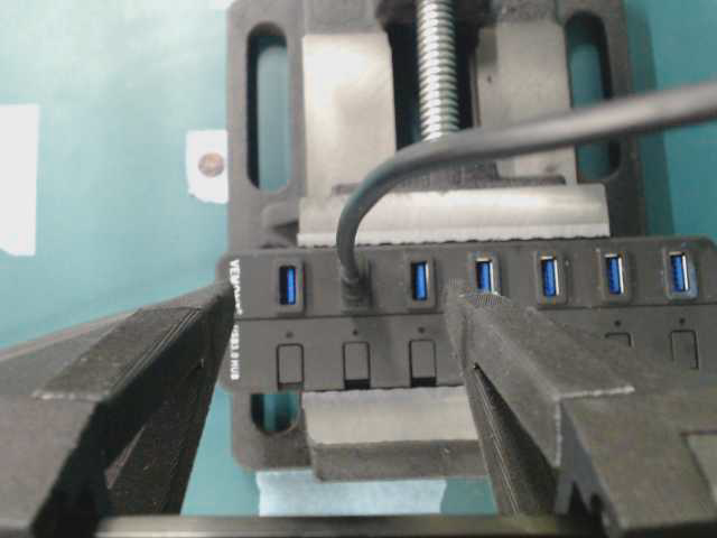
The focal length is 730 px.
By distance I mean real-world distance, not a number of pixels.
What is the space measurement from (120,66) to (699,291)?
0.23 meters

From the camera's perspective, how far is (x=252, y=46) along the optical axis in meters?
0.30

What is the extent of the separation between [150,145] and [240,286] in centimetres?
9.8

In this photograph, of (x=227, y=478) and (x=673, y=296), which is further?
(x=227, y=478)

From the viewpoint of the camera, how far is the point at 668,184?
29.2 cm

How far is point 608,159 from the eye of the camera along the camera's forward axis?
295 millimetres

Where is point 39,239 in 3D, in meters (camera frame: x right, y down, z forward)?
(-0.125, -0.015, 0.288)

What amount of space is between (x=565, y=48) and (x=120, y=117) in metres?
0.18

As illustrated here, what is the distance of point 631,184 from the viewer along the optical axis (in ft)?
0.93

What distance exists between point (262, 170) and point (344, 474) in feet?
0.42

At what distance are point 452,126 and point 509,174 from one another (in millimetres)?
29

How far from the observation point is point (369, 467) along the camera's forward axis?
0.757 ft

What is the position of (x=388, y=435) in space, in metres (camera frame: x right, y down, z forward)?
(0.010, 0.048, 0.224)

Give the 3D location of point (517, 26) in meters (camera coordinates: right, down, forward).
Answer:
(0.061, -0.094, 0.273)

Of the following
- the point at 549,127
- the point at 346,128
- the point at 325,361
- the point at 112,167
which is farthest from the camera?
the point at 112,167

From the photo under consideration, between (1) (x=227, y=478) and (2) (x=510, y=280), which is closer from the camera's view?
(2) (x=510, y=280)

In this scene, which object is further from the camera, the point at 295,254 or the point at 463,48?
the point at 463,48

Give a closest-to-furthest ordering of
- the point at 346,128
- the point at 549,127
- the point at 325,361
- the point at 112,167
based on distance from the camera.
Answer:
the point at 549,127, the point at 325,361, the point at 346,128, the point at 112,167

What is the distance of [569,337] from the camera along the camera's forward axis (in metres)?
0.11

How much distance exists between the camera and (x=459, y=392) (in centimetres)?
22.6

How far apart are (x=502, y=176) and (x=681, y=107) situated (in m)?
0.20

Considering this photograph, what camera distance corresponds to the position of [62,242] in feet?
0.94

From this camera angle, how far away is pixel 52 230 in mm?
289
